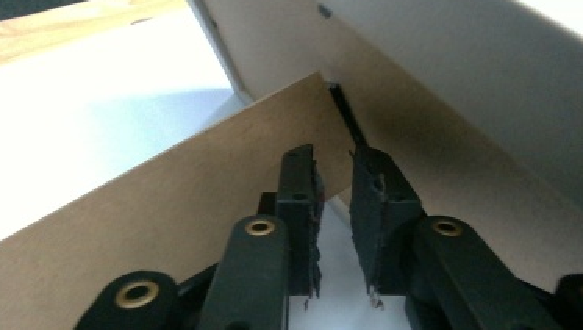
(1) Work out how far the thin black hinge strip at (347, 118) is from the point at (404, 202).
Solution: 7.1 cm
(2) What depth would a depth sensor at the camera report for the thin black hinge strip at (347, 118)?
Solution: 14.3 cm
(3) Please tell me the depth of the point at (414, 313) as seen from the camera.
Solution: 7.3 cm
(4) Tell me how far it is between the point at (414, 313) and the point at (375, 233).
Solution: 1.9 cm
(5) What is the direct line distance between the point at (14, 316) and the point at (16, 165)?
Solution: 16.5 cm
